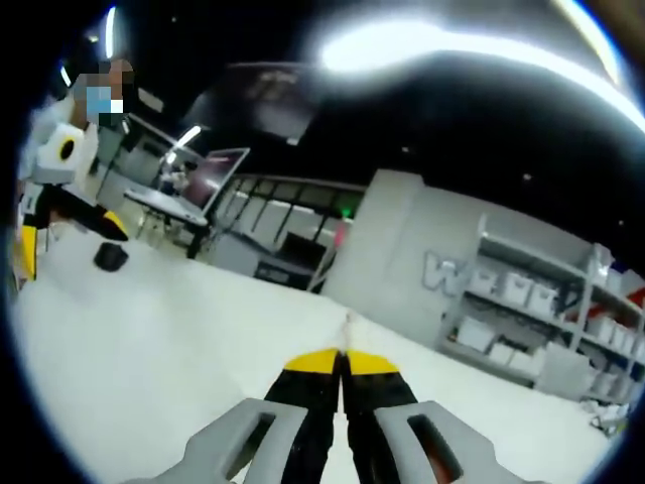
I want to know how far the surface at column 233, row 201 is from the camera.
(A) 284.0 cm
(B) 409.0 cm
B
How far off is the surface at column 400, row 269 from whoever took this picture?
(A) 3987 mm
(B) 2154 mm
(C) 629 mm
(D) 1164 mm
B
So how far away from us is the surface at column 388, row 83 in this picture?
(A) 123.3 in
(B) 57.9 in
B
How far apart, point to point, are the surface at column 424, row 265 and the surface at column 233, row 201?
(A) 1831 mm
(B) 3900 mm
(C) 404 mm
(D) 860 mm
B
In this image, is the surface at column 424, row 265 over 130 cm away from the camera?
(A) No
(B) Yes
B
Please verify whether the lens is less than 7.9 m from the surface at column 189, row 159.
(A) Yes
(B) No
A
